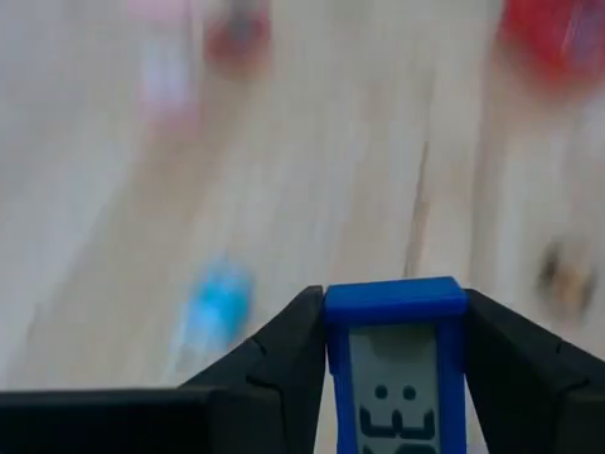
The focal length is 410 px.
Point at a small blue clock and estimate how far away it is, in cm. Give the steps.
Position in the image: (395, 339)
Edges: (329, 365), (461, 365)
Span in the image = 461 - 329 = 132 px
Actual span ~ 3.0 cm
Distance from the camera = focal length * actual span / span in the image = 410 * 3.0 / 132 = 9.3 cm
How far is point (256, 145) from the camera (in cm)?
28.7
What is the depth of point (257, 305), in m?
0.238
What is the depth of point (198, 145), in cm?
27.4
